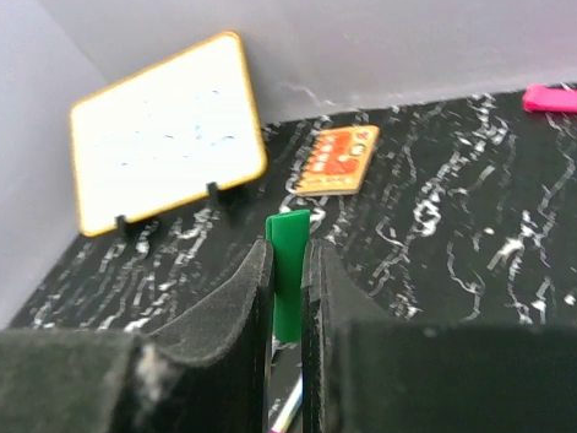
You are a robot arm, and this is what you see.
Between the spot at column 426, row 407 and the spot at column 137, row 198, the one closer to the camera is the spot at column 426, row 407.
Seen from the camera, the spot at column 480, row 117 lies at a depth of 20 inches.
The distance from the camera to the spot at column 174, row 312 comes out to 21 inches.
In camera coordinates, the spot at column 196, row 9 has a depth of 25 inches.
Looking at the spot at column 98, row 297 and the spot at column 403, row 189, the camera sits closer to the spot at column 403, row 189.
